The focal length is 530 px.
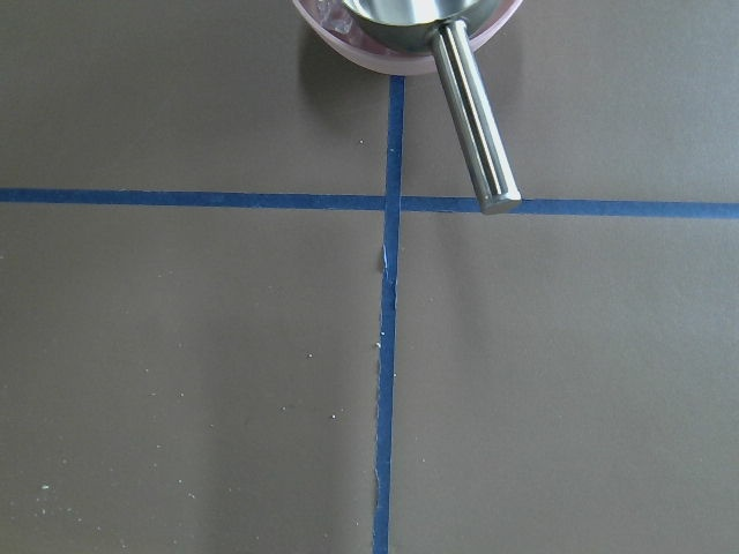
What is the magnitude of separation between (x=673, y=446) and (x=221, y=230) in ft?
1.080

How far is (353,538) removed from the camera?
0.352m

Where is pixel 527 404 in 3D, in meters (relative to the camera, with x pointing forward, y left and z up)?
(0.348, -0.102, -0.084)

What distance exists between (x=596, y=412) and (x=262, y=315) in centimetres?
22.8

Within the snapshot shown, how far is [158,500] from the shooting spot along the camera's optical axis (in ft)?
1.186

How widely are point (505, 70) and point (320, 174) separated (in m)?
0.142

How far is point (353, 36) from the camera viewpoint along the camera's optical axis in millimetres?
306

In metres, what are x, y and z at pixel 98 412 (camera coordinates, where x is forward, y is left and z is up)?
(0.367, 0.187, -0.094)

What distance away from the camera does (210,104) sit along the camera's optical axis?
1.214 ft

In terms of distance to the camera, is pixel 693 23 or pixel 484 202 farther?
pixel 693 23

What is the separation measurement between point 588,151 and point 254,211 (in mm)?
227

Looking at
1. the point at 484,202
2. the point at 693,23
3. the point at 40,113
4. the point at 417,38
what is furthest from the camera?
the point at 40,113

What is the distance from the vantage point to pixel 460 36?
10.17 inches

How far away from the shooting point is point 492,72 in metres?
0.359

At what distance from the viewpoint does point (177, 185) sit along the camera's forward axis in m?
0.369

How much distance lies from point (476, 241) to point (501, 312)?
0.049 m

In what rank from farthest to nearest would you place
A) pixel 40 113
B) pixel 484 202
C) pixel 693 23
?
pixel 40 113 > pixel 693 23 > pixel 484 202

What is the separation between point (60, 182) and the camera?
1.230ft

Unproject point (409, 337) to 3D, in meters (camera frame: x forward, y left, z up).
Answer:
(0.355, -0.026, -0.041)

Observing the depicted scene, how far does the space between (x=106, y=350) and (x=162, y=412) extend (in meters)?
0.058

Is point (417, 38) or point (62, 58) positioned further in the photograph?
point (62, 58)

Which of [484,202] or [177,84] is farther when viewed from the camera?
[177,84]

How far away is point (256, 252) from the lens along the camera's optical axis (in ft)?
1.193
